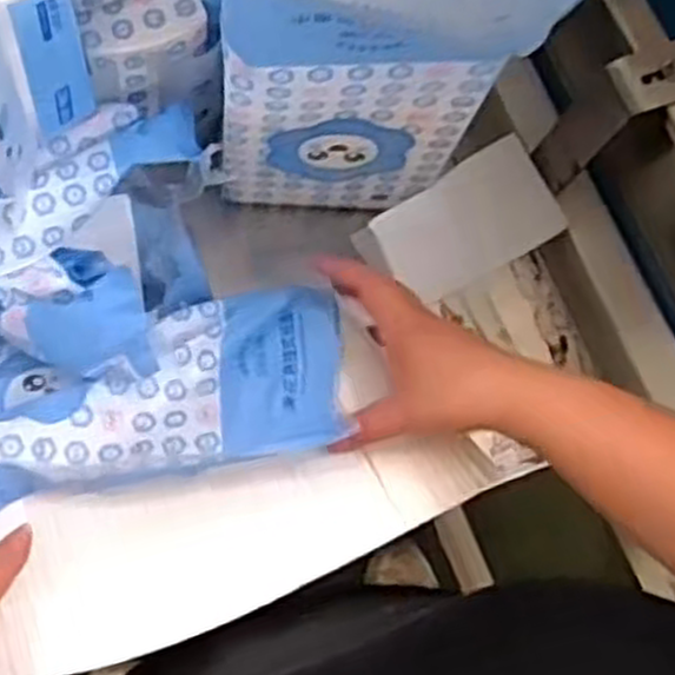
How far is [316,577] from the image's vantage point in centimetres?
59.4

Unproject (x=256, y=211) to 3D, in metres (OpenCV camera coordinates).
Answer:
(-0.069, -0.104, 0.753)

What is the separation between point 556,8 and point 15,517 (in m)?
0.419

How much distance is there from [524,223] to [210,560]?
1.213ft

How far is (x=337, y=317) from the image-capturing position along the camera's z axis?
62.9 centimetres

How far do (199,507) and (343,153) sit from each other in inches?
10.32

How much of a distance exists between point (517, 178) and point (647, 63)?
14.7cm

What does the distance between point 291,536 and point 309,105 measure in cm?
27.0

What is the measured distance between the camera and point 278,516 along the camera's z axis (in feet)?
1.956

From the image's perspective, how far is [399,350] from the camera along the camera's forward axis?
0.586 meters

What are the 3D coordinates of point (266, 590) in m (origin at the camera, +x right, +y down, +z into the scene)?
(-0.047, 0.158, 0.588)

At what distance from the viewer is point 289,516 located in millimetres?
596

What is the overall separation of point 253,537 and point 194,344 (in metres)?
0.129

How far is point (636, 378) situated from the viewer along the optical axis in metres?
0.755

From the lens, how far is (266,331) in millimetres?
612

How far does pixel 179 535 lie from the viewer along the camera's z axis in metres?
0.585

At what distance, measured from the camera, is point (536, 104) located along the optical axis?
78.2cm

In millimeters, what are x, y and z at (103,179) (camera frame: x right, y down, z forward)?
(-149, -100, 563)
